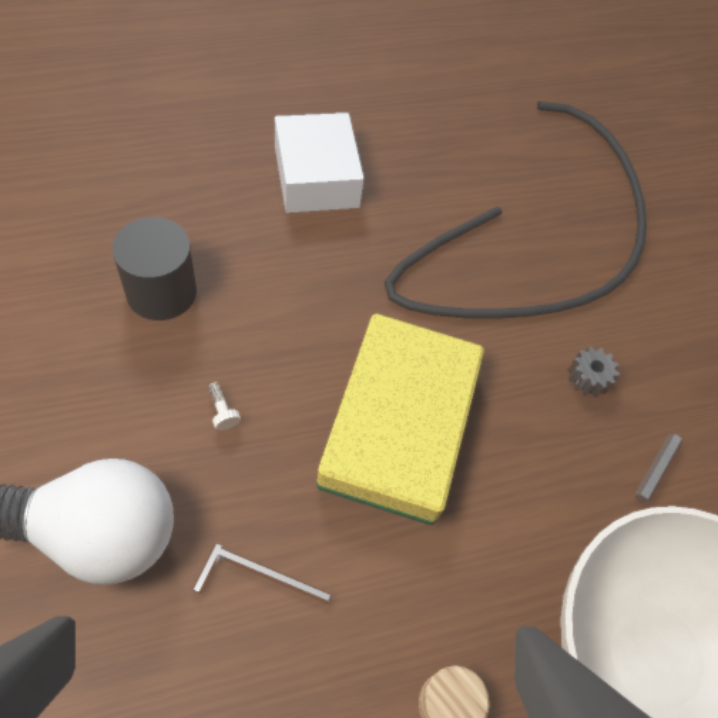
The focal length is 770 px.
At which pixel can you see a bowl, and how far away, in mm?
[680,624], 390 mm

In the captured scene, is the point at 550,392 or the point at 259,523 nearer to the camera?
the point at 259,523

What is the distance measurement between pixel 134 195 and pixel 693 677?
0.423m

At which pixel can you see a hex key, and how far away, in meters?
(258, 570), 0.383 meters

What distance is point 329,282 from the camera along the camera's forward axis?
0.478 metres

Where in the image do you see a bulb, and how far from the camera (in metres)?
(84, 519), 0.337 metres

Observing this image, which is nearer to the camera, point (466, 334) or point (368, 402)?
point (368, 402)

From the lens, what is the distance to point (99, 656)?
0.362 meters

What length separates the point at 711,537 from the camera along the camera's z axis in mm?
381

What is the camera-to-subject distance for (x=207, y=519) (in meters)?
0.399

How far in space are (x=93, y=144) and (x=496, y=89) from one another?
0.295 m

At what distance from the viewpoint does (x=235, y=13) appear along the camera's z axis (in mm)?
592

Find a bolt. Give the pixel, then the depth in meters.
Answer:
(224, 415), 0.412 meters

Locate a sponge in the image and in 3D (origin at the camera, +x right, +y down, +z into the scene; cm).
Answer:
[402, 420], at (2.3, 3.3, 40.7)

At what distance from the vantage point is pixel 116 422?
0.420 meters

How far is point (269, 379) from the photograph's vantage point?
44.1 centimetres

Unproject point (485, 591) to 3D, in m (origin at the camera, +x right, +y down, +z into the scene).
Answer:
(0.065, 0.119, 0.393)

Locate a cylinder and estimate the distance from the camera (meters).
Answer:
(453, 703), 0.348 meters

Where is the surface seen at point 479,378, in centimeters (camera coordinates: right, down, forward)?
(7.2, 1.1, 45.5)

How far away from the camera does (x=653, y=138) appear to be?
569 mm

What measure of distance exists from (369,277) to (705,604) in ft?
0.863

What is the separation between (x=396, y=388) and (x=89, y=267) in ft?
0.667

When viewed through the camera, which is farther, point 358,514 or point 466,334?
point 466,334
